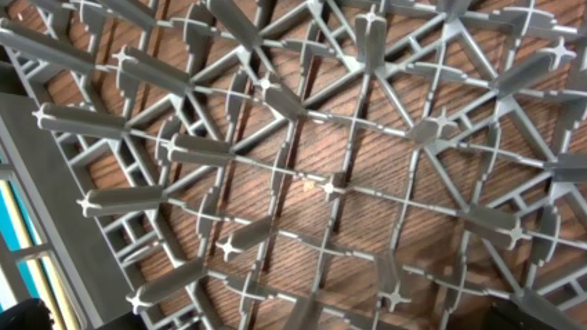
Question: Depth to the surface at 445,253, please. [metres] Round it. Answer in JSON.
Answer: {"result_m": 0.27}

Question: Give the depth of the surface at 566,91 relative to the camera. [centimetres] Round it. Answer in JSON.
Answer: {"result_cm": 23}

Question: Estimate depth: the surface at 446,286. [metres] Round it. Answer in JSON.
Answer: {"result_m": 0.24}

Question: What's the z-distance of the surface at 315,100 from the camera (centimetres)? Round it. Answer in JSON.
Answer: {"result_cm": 27}

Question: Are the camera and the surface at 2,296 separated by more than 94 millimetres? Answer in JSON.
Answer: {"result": true}

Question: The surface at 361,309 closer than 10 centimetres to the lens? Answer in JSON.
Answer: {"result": false}

